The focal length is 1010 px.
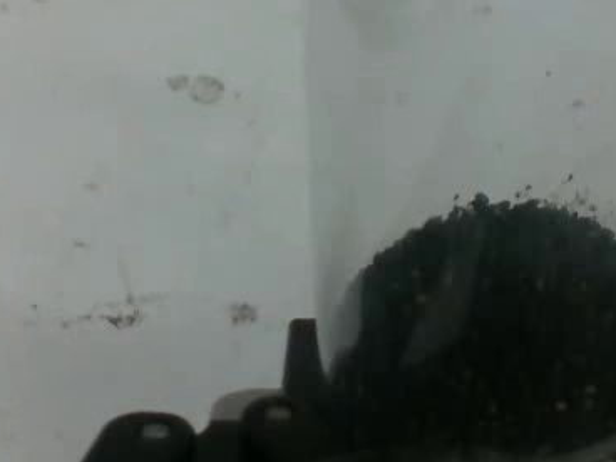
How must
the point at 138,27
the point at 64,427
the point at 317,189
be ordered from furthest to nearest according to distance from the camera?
the point at 138,27 > the point at 317,189 > the point at 64,427

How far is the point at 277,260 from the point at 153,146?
6.3 centimetres

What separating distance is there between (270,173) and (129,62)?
74 mm

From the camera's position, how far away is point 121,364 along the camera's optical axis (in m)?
0.287

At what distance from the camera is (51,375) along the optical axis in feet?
0.936

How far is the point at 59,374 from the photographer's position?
0.937 ft

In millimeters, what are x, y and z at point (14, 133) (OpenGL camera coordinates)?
(-99, 33, -341)

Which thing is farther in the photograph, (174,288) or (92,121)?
(92,121)

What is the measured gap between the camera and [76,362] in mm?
288

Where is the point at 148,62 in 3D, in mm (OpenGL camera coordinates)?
(-57, 60, -359)

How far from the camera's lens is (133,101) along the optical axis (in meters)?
0.348

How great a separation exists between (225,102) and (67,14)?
0.256ft

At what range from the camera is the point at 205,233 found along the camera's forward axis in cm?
31.3

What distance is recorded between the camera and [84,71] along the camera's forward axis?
1.174 ft

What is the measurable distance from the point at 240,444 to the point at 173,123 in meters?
0.218

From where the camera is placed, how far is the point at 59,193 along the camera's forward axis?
0.324m

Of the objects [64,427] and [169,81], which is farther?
[169,81]

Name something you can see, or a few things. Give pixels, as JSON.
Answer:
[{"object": "jar", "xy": [558, 118]}]
